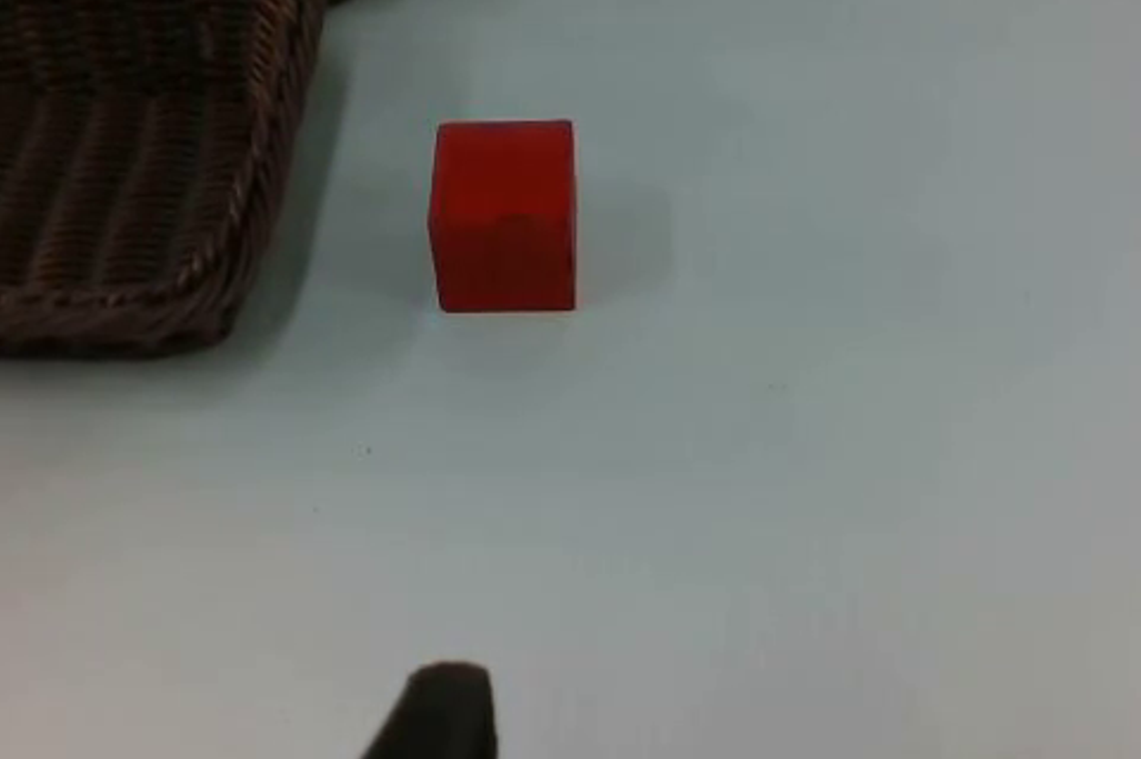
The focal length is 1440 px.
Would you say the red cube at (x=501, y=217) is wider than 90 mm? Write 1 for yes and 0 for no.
0
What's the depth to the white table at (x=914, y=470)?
Approximately 468 mm.
